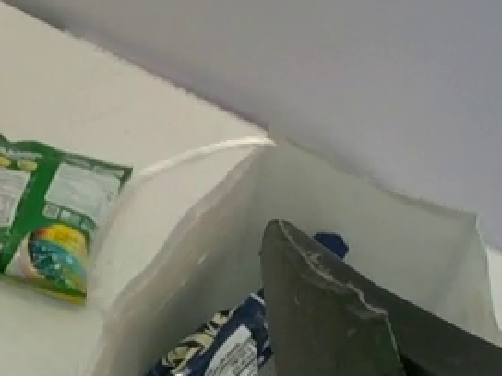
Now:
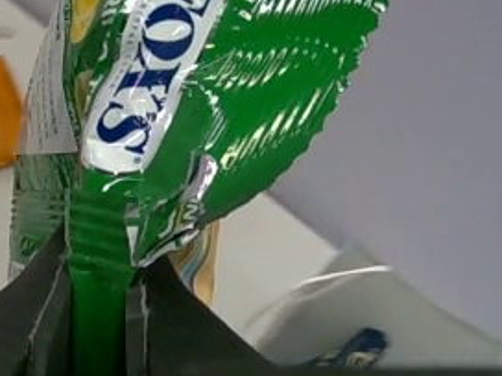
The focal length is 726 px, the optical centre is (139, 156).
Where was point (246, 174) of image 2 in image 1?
moved
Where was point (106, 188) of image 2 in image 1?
moved
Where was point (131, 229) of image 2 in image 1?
moved
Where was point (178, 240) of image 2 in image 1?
moved
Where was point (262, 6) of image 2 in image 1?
moved
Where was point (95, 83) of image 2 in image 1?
moved
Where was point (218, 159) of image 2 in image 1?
moved
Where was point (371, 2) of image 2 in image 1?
moved
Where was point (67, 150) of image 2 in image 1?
moved
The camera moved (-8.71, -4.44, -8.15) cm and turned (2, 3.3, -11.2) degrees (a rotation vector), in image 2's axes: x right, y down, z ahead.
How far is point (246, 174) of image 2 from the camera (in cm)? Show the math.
In image 1: it moved, so can't triangulate
Estimated depth: about 11.9 cm
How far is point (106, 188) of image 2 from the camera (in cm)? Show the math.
In image 1: it moved, so can't triangulate
Estimated depth: about 11.3 cm
